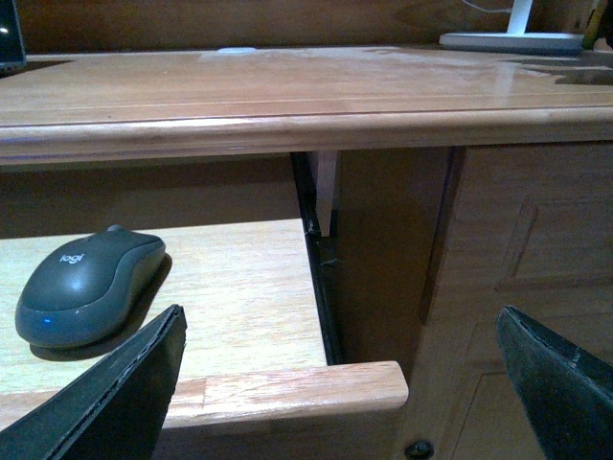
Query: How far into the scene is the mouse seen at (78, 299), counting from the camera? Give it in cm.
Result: It's about 18.3 cm away.
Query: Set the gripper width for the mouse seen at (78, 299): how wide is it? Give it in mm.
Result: Roughly 52 mm.
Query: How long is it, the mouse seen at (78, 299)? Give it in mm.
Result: I make the mouse seen at (78, 299) about 79 mm.
